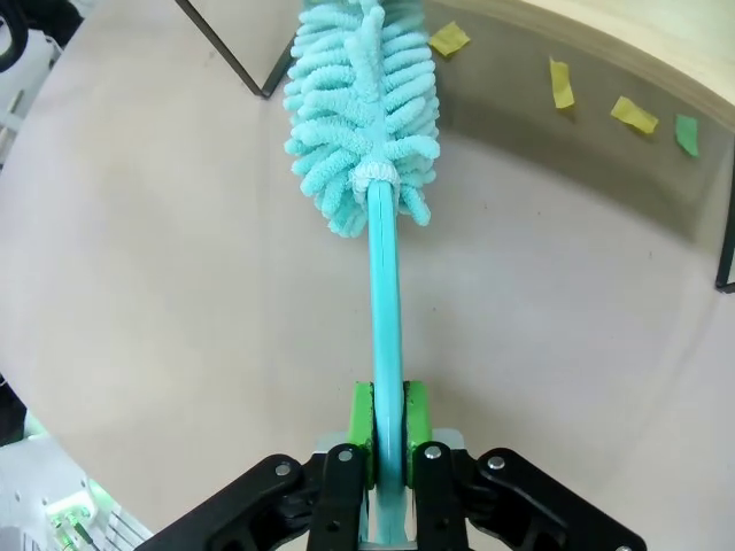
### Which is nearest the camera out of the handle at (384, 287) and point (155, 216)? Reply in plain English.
Between the handle at (384, 287) and point (155, 216), the one closer to the camera is the handle at (384, 287).

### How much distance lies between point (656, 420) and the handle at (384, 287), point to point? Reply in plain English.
The handle at (384, 287) lies at a distance from point (656, 420) of about 24.1 cm.

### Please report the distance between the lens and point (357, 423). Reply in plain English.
Relative to the camera, point (357, 423) sits at a depth of 12.1 cm.

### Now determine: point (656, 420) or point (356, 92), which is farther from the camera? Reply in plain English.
In this photo, of point (656, 420) and point (356, 92), the more distant one is point (656, 420).

